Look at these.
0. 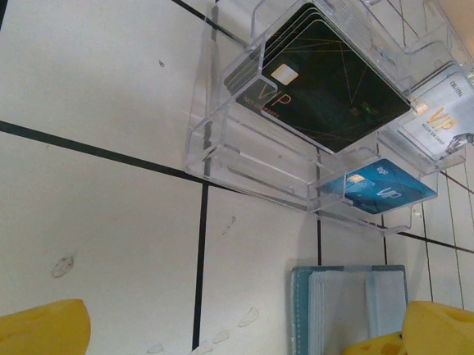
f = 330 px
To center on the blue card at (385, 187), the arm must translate right.
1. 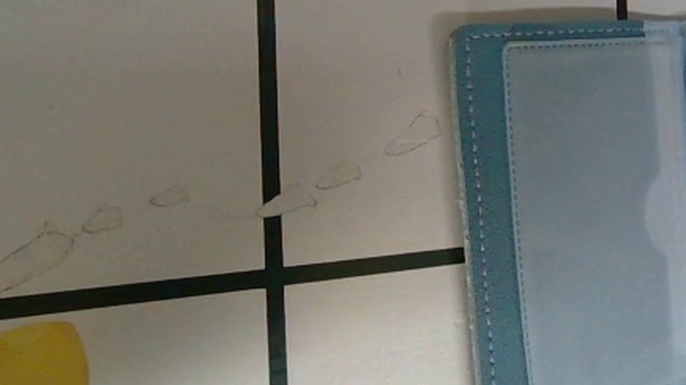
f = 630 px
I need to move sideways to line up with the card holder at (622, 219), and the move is 6.0 cm right.
